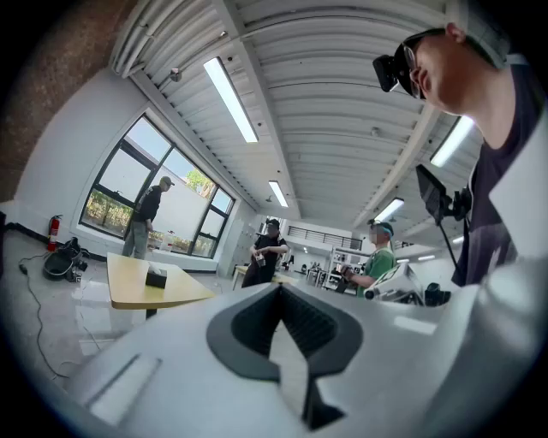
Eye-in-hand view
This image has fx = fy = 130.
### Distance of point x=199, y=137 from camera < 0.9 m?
No.

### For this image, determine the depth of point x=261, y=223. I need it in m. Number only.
5.62

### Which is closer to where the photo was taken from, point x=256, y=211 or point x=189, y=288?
point x=189, y=288

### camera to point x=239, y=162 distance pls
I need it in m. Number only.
2.82

